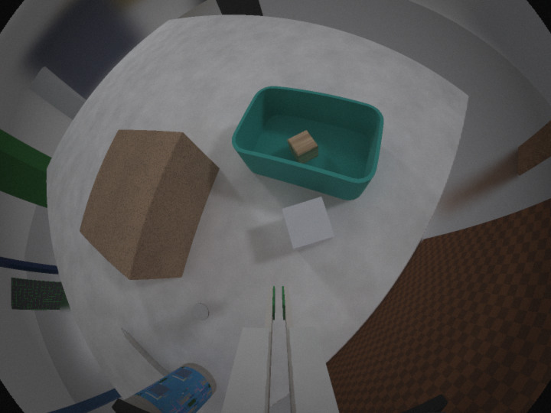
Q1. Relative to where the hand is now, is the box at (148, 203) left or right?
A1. left

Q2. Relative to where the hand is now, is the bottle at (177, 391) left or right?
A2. left

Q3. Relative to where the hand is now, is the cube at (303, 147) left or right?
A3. right

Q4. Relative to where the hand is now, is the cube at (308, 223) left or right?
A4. right

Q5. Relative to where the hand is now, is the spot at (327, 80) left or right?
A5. right

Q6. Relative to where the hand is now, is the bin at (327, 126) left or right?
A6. right

